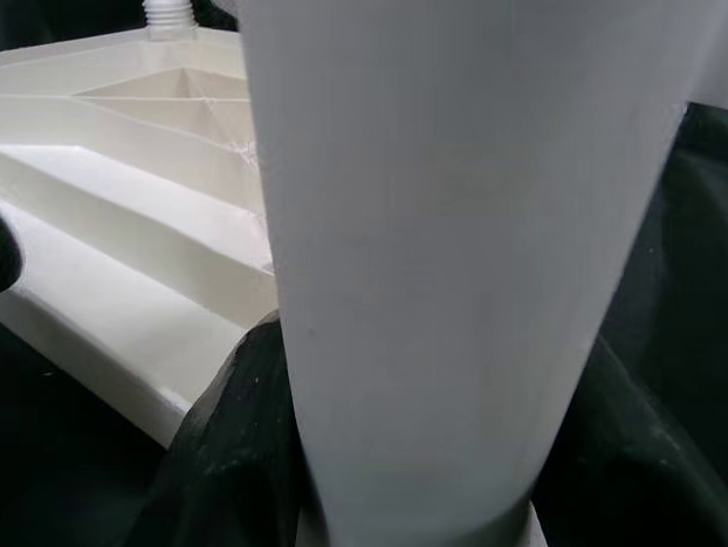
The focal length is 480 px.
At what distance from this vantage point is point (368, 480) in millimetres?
59

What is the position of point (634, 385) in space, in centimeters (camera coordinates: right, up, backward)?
(3.4, -1.4, -5.9)

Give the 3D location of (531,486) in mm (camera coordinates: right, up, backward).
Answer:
(22, -28, -62)

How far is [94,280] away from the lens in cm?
20.7

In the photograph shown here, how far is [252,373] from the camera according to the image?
0.062 m

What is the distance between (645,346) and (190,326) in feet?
0.604

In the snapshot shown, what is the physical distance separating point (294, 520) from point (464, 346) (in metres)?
0.032

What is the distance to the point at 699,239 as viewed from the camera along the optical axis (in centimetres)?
26.4

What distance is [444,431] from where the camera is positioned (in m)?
0.054

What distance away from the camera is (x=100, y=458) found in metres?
0.142

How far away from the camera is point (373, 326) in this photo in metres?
0.052

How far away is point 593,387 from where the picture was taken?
5.9 centimetres

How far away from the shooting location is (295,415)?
0.062 meters

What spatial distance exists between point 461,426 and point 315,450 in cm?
2.0

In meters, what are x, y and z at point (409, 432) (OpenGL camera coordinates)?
(0.005, -0.018, -0.055)

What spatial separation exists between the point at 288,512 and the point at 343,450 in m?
0.010
